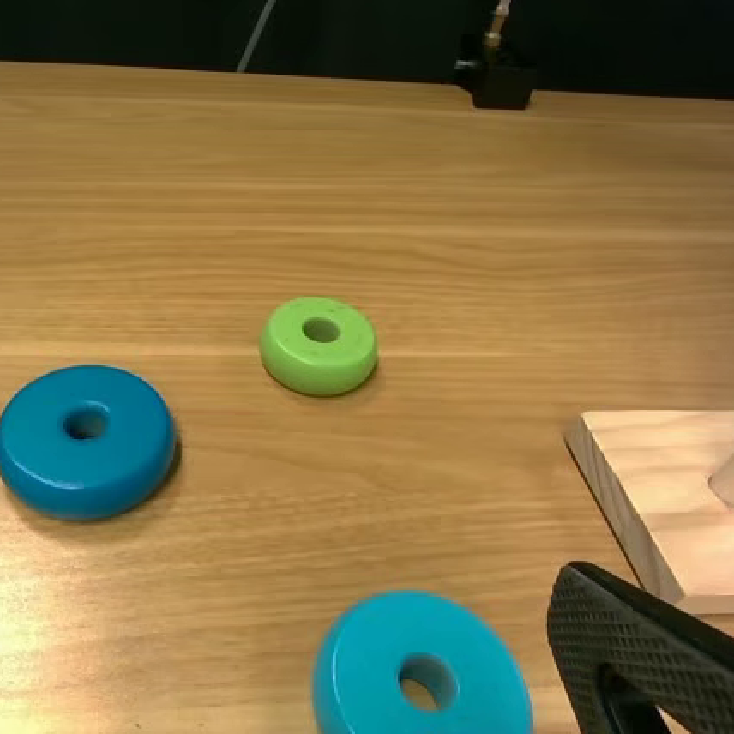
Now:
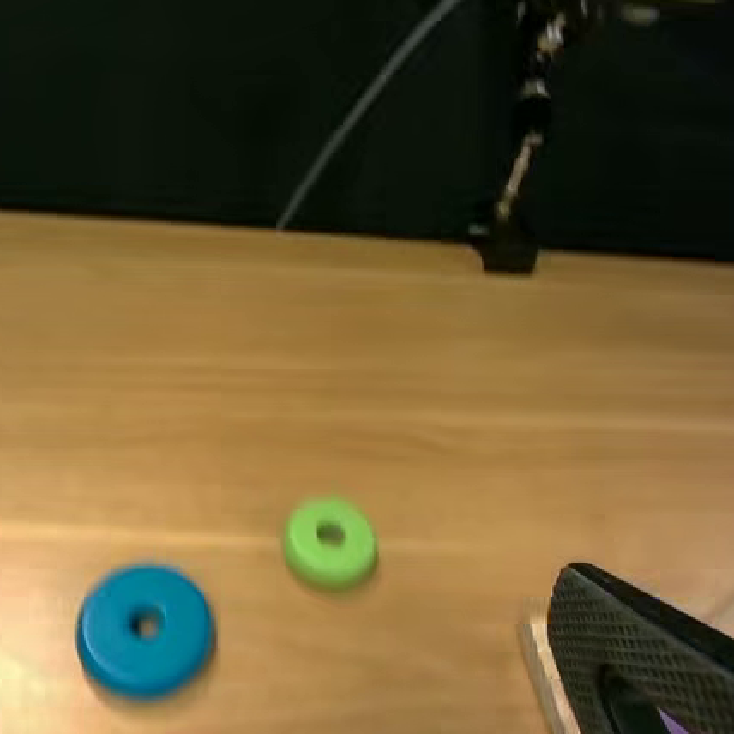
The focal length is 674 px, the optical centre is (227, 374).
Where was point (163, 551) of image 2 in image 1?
[109, 363]
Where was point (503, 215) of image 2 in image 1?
[493, 41]
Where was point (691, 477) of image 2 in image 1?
[733, 282]
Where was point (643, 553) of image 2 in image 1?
[691, 352]
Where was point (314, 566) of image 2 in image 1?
[302, 363]
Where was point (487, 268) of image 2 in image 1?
[477, 104]
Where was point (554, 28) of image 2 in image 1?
out of view
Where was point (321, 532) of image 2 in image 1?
[309, 329]
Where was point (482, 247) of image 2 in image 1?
[470, 86]
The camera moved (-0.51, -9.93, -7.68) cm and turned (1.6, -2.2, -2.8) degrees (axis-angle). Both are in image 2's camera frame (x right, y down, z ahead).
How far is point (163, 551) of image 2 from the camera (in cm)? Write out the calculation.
Match in image 1: (109, 363)
Lens distortion: small
With the camera's turn undone = (109, 363) rotated by (-1.6, 2.2, 2.8) degrees = (136, 377)
Disparity in y = 377 − 551 = -174 px
Pixels from centre = 377 − 374 = 3 px
Depth = (focal length × move down − pixels from centre × move ahead) ÷ disparity = (674 × (-9.93) − 3 × (-7.68)) ÷ (-174) = (-6692.82 − (-23.04)) ÷ (-174) = -6669.78 ÷ (-174) = 38.3 cm
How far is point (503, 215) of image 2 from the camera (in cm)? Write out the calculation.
Match in image 1: (493, 41)
Lens distortion: small
With the camera's turn undone = (493, 41) rotated by (-1.6, 2.2, 2.8) degrees = (535, 73)
Disparity in y = 73 − 215 = -142 px
Pixels from centre = 73 − 374 = -301 px
Depth = (focal length × move down − pixels from centre × move ahead) ÷ disparity = (674 × (-9.93) − (-301) × (-7.68)) ÷ (-142) = (-6692.82 − 2311.68) ÷ (-142) = -9004.5 ÷ (-142) = 63.4 cm
